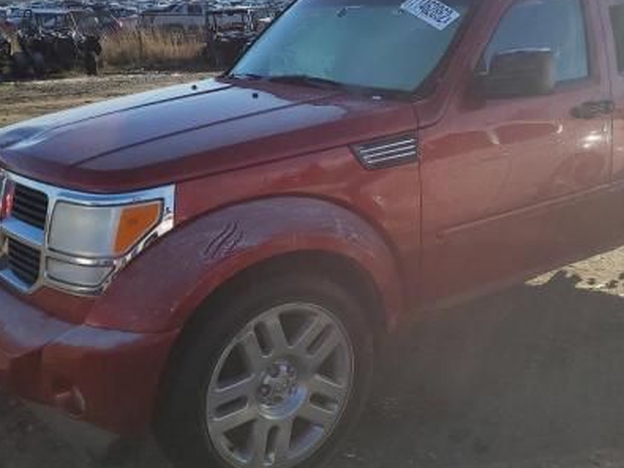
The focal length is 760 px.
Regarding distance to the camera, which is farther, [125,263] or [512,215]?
[512,215]

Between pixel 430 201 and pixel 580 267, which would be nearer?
pixel 430 201

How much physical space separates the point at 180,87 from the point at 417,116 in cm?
145

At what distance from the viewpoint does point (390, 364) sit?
3867 millimetres

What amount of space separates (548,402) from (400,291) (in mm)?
940

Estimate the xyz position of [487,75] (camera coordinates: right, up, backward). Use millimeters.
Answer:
(720, 652, -3071)

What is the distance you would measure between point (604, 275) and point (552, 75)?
2296 millimetres

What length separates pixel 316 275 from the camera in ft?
9.13

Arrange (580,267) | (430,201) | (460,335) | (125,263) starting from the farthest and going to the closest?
(580,267), (460,335), (430,201), (125,263)

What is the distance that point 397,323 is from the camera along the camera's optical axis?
313 centimetres

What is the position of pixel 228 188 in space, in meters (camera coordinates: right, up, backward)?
(-0.28, 0.15, -2.60)

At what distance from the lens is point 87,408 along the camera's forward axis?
98.3 inches

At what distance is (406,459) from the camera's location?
3.06 metres

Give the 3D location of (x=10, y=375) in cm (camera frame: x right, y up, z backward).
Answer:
(-99, -46, -263)

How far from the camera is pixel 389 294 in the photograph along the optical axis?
301 cm

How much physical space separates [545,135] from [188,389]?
6.20 ft

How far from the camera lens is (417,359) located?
12.8 feet

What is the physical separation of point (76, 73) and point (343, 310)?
64.0 ft

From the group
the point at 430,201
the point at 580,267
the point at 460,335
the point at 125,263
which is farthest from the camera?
the point at 580,267

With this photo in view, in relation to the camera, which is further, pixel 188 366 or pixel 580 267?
pixel 580 267

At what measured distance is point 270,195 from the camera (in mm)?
2678

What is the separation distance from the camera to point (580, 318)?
4.27 m

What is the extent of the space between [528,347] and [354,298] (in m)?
1.43
